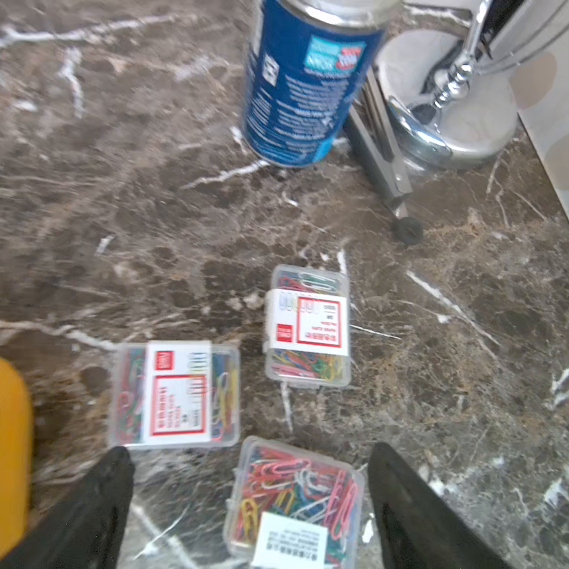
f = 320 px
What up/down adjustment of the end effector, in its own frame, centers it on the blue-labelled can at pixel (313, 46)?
0.119 meters up
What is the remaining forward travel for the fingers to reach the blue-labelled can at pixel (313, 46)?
around 0.151 meters
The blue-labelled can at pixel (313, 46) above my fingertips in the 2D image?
yes
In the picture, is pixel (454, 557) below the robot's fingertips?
yes
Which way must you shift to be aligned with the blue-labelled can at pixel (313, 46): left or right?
right
